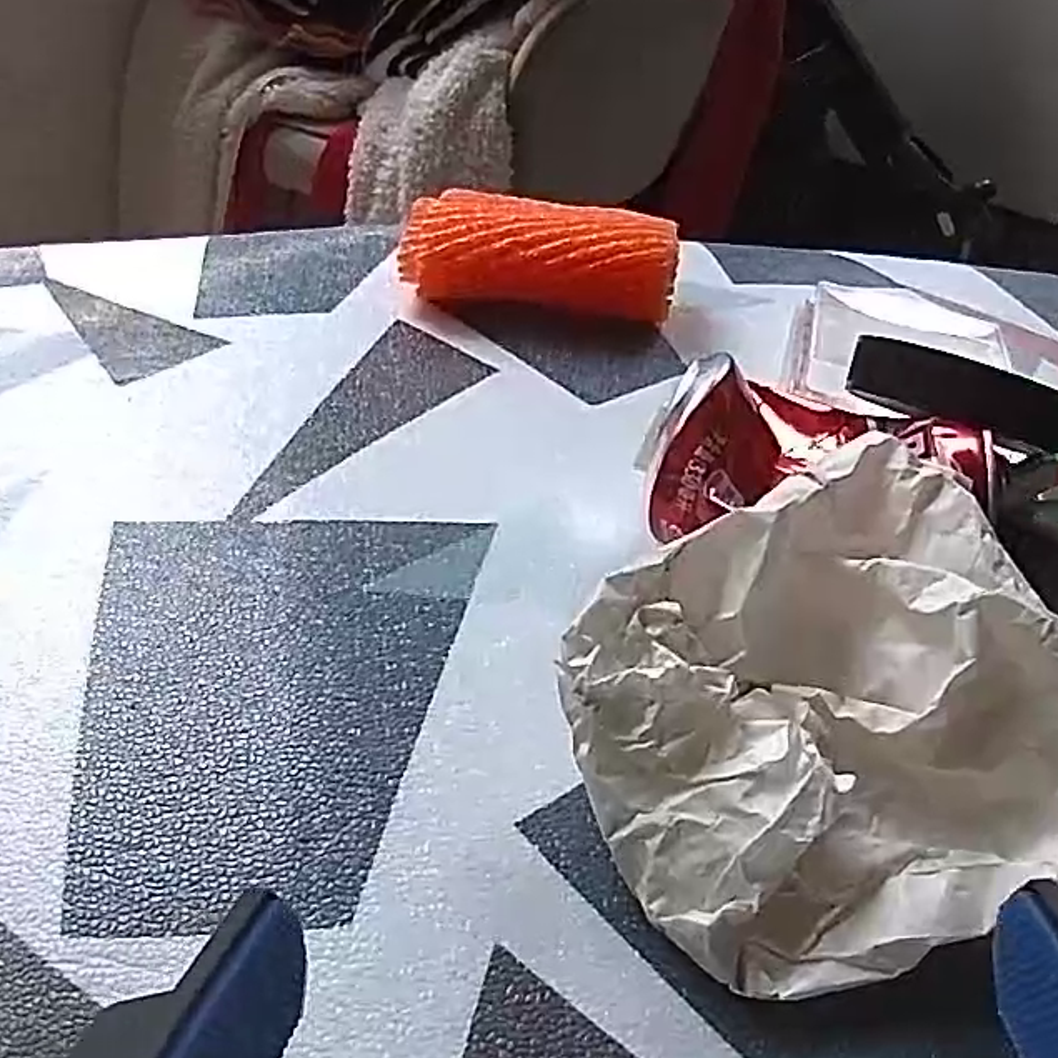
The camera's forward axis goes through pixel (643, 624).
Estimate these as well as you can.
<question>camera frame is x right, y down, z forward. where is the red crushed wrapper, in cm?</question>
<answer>(2.6, -5.0, 27.9)</answer>
